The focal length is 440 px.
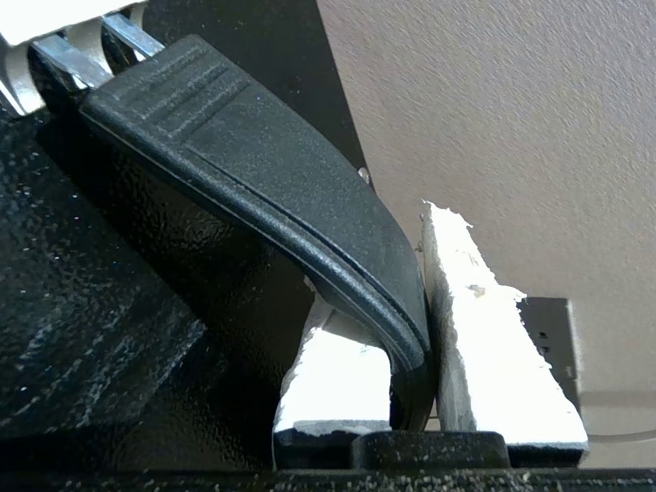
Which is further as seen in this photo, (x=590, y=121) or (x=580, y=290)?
(x=580, y=290)

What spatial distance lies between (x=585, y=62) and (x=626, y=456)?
1.333ft

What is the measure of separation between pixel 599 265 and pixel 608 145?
9.5 cm

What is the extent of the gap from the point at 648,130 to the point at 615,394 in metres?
0.255

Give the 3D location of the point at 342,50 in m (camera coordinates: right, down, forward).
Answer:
(0.010, -0.128, 0.289)

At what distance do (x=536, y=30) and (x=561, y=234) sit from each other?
0.461 feet

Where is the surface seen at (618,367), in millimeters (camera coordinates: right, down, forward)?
(249, 105, 353)

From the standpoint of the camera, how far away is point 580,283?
1.047 feet

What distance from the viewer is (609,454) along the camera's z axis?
16.95 inches

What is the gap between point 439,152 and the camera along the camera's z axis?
0.303 m

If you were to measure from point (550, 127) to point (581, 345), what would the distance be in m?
0.200

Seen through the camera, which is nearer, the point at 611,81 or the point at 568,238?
the point at 611,81

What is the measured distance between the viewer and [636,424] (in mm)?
387

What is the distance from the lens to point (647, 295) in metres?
0.301

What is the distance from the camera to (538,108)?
0.258 m

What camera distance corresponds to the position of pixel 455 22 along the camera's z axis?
249mm

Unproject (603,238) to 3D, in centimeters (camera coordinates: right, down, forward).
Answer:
(19.2, -0.5, 28.9)

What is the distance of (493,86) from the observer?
10.27 inches

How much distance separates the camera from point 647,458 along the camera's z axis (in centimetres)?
41.0

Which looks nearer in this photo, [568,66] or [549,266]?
[568,66]
